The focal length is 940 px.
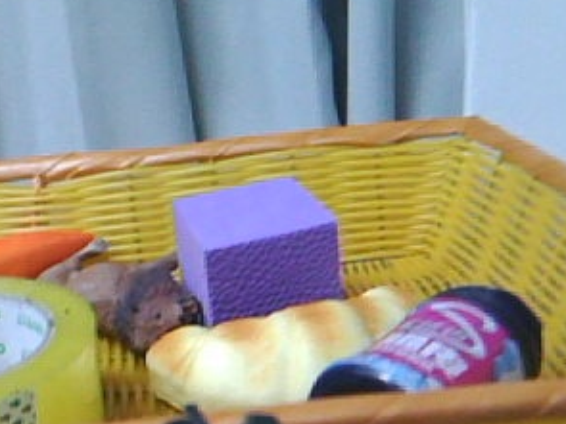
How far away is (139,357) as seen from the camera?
41.0cm

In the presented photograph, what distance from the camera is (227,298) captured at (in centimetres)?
38.7

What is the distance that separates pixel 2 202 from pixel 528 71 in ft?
1.197

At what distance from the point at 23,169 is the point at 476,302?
263mm

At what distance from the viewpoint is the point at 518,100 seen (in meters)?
0.659

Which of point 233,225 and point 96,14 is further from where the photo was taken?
point 96,14

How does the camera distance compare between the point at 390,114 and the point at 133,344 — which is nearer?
the point at 133,344

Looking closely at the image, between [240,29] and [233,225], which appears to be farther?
[240,29]

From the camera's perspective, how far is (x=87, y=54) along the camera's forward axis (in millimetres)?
624

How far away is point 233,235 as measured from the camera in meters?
0.387

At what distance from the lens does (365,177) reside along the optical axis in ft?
1.654

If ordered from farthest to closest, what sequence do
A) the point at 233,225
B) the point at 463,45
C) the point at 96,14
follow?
the point at 463,45 > the point at 96,14 > the point at 233,225

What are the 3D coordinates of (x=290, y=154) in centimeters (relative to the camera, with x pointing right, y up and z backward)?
(0.4, 3.0, -49.8)

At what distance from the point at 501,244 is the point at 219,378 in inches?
6.40

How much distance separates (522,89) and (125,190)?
12.01 inches

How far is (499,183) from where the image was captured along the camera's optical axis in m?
0.451

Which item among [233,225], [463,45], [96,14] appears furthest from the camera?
[463,45]

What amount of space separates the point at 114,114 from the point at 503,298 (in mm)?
378

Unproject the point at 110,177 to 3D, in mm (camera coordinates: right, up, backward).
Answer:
(-91, 18, -489)

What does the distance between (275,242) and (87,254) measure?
0.122 metres

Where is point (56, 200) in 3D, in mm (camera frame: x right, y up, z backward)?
(-119, 6, -487)

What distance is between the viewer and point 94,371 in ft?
1.054

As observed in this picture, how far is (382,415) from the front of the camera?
0.234 metres
